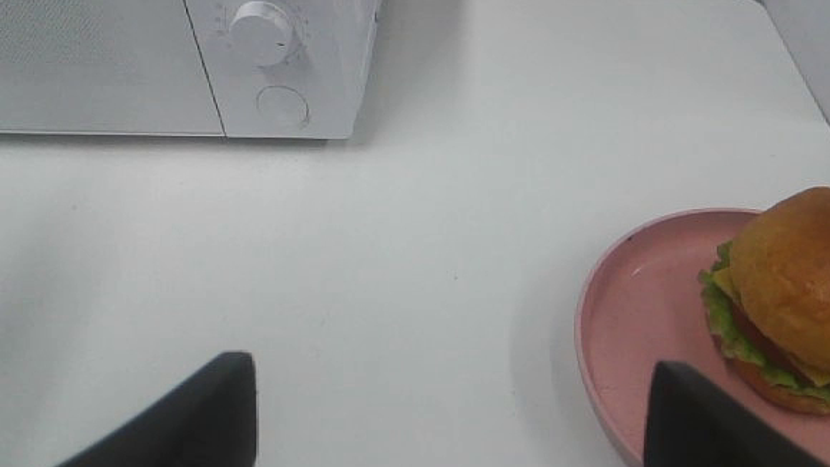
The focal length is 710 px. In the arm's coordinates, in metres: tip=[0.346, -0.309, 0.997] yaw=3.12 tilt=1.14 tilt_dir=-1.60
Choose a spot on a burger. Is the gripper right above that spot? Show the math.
Burger: pixel (823, 297)
Spot straight below the gripper: below the picture
Offset right in the picture ≈ 0.170 m
Offset up in the picture ≈ 0.140 m
Picture right, in the arm's axes = (cos(yaw), sin(yaw)) = (cos(3.12), sin(3.12)) = (-1.000, 0.022)
Picture up, in the arm's axes = (-sin(yaw), cos(yaw)) = (-0.022, -1.000)
Move = offset right × picture right + offset up × picture up = 0.170 × (-1.000, 0.022) + 0.140 × (-0.022, -1.000) = (-0.173, -0.136) m
New position = tip + move = (0.346, -0.309) + (-0.173, -0.136) = (0.173, -0.445) m
Distance to move = √((-0.173)² + (-0.136)²) = 0.220 m
Lined up (within 0.02 m)? 0.220 ≥ 0.02, so no
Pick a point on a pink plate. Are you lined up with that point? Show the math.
Pink plate: pixel (637, 318)
Spot straight below the gripper: below the picture
Offset right in the picture ≈ 0.111 m
Offset up in the picture ≈ 0.184 m
Picture right, in the arm's axes = (cos(yaw), sin(yaw)) = (cos(3.12), sin(3.12)) = (-1.000, 0.022)
Picture up, in the arm's axes = (-sin(yaw), cos(yaw)) = (-0.022, -1.000)
Move = offset right × picture right + offset up × picture up = 0.111 × (-1.000, 0.022) + 0.184 × (-0.022, -1.000) = (-0.115, -0.182) m
New position = tip + move = (0.346, -0.309) + (-0.115, -0.182) = (0.231, -0.491) m
Distance to move = √((-0.115)² + (-0.182)²) = 0.215 m
Lined up (within 0.02 m)? 0.215 ≥ 0.02, so no
